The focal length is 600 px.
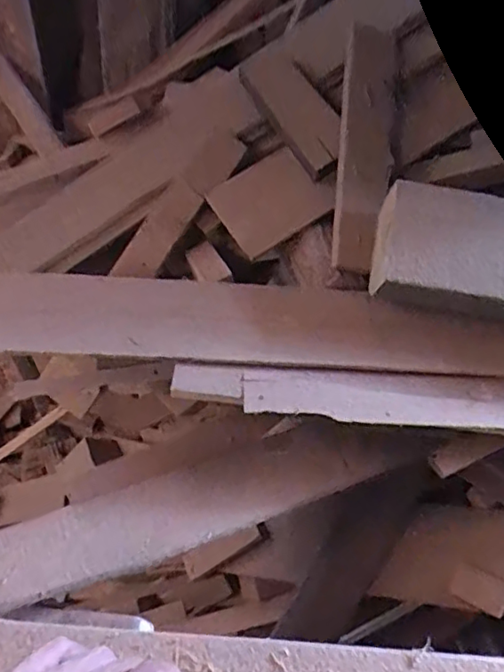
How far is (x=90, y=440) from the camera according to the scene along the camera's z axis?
3.740 ft

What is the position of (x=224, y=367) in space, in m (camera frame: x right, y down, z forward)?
(-0.027, 0.030, 0.576)

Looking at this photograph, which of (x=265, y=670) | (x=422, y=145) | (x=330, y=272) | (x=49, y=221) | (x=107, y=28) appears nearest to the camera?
(x=265, y=670)

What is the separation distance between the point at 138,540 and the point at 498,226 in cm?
46.4

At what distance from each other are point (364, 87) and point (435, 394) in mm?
391

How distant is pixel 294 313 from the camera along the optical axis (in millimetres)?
640

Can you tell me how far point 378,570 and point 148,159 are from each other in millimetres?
612

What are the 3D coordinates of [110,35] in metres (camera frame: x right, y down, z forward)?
(-0.267, -0.566, 1.137)

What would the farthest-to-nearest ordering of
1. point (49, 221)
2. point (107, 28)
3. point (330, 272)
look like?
1. point (107, 28)
2. point (49, 221)
3. point (330, 272)

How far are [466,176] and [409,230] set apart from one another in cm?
20.6

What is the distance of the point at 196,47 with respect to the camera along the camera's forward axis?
1075mm

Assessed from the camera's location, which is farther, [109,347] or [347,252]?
[347,252]

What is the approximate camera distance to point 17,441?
1135 millimetres

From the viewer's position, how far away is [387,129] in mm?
732

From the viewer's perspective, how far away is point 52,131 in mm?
1289

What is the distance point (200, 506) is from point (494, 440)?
29.9 cm

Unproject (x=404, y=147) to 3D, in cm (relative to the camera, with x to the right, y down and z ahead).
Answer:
(18.7, -23.0, 73.7)

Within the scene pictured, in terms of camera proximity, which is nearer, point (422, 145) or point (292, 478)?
point (292, 478)

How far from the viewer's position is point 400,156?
2.396 ft

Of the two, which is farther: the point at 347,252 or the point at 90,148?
the point at 90,148

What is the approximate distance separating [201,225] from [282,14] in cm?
47.4

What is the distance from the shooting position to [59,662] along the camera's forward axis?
352 millimetres

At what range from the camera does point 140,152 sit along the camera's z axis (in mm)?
821
